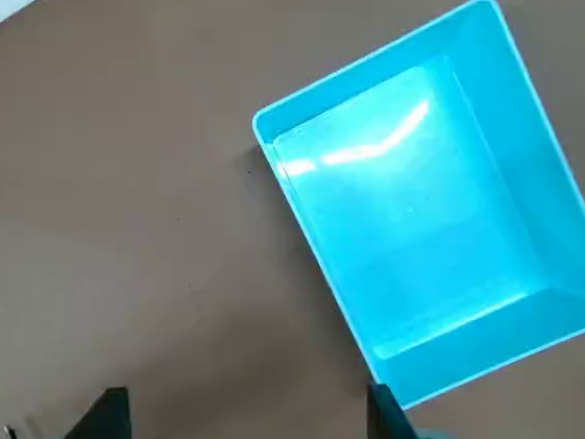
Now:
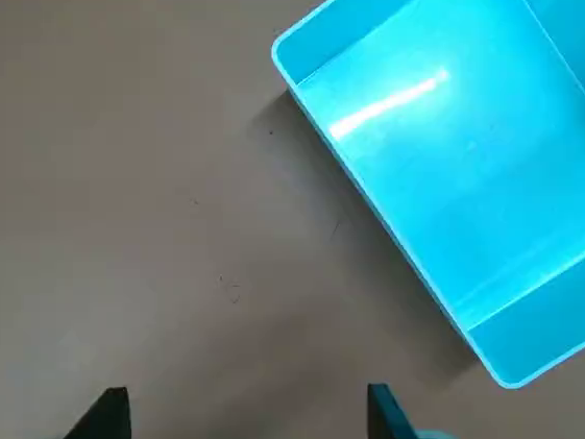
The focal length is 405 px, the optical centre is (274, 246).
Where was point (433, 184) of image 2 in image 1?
[371, 236]
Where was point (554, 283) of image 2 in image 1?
[455, 331]
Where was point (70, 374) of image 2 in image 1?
[48, 348]
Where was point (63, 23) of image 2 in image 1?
[85, 53]
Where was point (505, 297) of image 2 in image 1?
[416, 337]
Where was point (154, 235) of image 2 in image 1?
[137, 242]
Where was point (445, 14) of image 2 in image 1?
[401, 100]
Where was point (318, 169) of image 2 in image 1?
[280, 209]
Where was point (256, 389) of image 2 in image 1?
[203, 382]
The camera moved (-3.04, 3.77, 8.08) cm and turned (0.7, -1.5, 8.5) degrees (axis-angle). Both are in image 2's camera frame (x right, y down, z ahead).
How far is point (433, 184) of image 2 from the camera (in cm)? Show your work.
Same point in image 1: (371, 236)
Lens distortion: small
Without the rotation = (371, 236) rotated by (-0.7, 1.5, -8.5) degrees = (380, 226)
Shift in x = 380 - 433 = -53 px
Pixels from centre = 380 - 274 = 106 px
Depth = (focal length · move right - pixels from centre · move ahead) / shift = (405 · (-3.04) - 106 · 8.08) / (-53) = (-1231.2 - 856.48) / (-53) = -2087.68 / (-53) = 39.4 cm
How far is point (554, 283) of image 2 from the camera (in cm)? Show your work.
Same point in image 1: (455, 331)
Lens distortion: small
Without the rotation = (455, 331) rotated by (-0.7, 1.5, -8.5) degrees = (479, 308)
Shift in x = 479 - 554 = -75 px
Pixels from centre = 479 - 274 = 205 px
Depth = (focal length · move right - pixels from centre · move ahead) / shift = (405 · (-3.04) - 205 · 8.08) / (-75) = (-1231.2 - 1656.4) / (-75) = -2887.6 / (-75) = 38.5 cm
